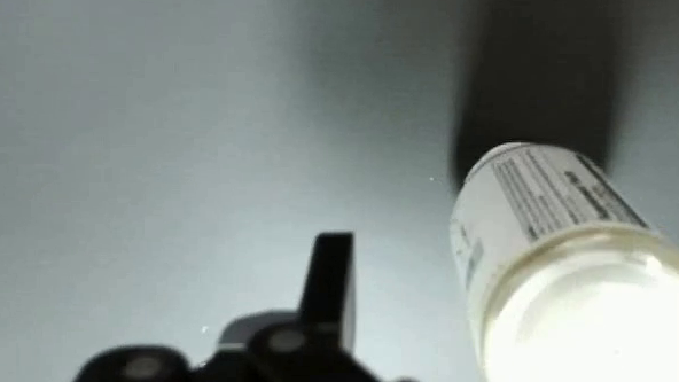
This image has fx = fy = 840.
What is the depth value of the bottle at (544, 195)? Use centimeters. 20.7 cm
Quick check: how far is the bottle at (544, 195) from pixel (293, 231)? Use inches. 3.8 in
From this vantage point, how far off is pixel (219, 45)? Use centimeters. 26.0 cm
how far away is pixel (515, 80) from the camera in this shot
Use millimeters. 258 mm
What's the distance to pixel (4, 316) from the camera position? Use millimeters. 289 mm
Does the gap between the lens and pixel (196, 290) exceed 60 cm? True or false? false
